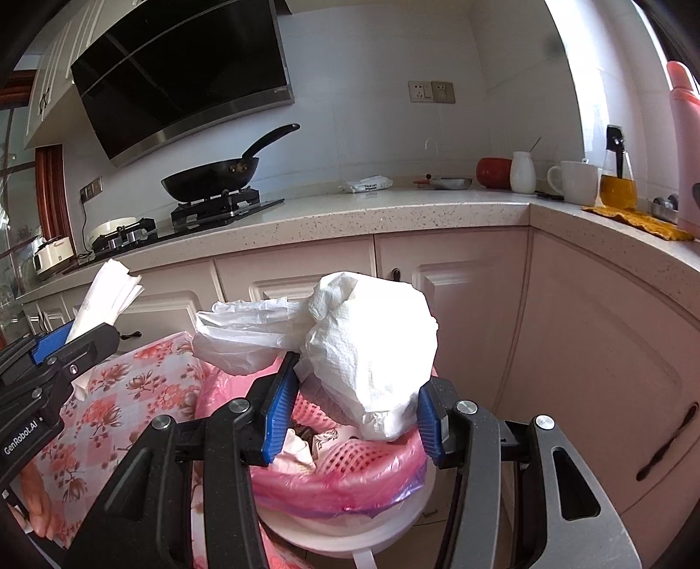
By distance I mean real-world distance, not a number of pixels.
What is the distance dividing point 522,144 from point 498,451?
93.5 centimetres

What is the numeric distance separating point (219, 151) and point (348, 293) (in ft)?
3.536

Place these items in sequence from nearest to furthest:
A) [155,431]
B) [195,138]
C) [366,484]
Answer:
[155,431] < [366,484] < [195,138]

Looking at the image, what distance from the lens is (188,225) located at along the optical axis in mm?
615

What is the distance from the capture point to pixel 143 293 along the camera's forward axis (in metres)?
0.489

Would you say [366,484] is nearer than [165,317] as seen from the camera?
Yes

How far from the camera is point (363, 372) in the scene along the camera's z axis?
3.36 inches

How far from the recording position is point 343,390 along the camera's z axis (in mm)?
85

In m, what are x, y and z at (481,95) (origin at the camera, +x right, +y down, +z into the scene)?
(0.504, -0.756, 0.761)

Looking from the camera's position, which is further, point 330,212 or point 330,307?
point 330,212

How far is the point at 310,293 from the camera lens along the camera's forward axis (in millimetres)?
484

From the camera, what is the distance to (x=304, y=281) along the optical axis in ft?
1.564

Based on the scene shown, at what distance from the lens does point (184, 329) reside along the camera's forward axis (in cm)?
52.5

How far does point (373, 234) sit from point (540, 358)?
0.402 m

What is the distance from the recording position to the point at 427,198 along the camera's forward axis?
1.548ft

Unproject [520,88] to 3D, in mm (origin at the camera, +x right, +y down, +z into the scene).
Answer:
(528, -627, 538)

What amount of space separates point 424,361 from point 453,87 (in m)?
1.097
